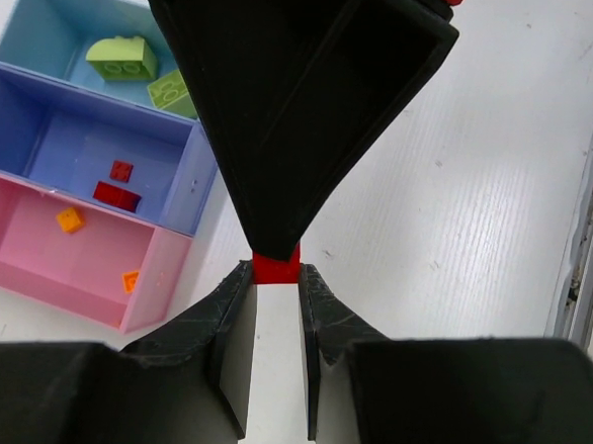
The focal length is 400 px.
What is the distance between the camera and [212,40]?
0.092 meters

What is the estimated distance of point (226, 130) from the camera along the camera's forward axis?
0.338 ft

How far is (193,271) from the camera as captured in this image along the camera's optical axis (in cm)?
32.8

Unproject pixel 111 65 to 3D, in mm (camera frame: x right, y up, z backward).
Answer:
(-154, 131, -328)

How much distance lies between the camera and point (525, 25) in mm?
349

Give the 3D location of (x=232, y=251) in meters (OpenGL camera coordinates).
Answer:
(-0.054, -0.024, -0.329)

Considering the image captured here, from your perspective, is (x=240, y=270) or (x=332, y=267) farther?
(x=332, y=267)

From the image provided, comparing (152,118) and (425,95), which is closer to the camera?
(152,118)

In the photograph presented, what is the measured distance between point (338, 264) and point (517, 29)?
10.22 inches

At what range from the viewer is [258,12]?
0.089 metres

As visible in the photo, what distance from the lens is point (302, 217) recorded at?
11.7 centimetres

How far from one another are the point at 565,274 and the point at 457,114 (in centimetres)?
15.7

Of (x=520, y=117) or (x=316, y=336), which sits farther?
(x=520, y=117)

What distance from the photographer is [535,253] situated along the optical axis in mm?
321

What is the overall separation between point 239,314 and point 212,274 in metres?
0.240

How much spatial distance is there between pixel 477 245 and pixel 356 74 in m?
0.272

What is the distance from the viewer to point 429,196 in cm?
33.0

